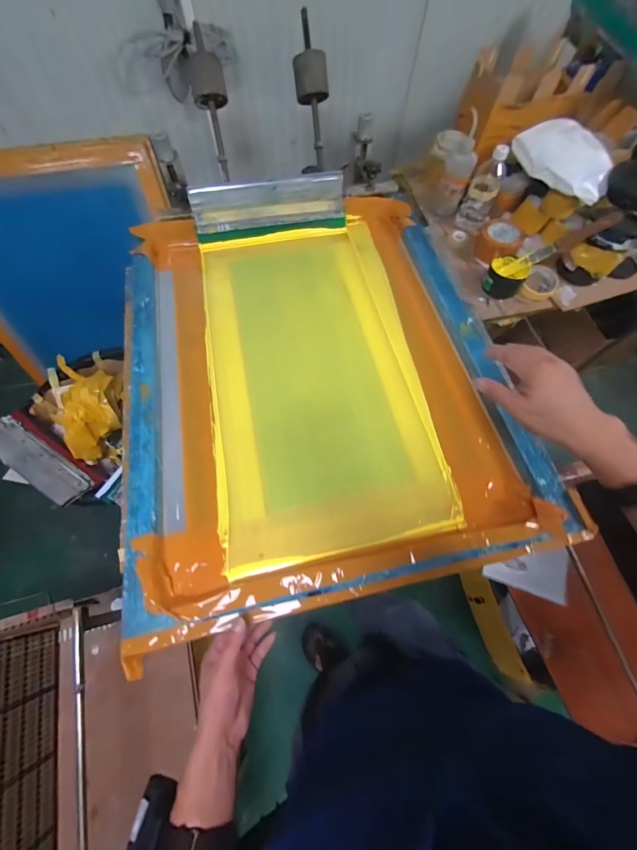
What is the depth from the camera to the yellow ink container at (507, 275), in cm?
80.6
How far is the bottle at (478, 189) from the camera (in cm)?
83.5
